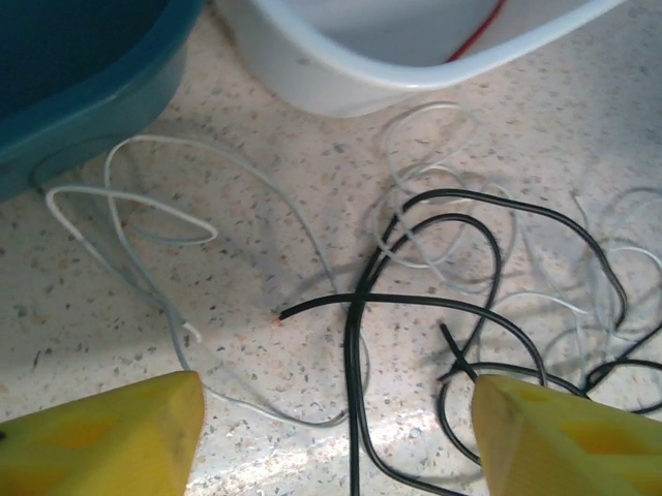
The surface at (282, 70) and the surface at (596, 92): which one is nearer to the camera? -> surface at (282, 70)
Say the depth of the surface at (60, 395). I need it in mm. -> 136
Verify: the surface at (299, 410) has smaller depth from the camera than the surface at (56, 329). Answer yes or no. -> No.
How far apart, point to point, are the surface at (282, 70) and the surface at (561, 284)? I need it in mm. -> 168
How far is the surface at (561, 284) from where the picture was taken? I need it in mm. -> 201
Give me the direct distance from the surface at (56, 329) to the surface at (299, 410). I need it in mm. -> 93
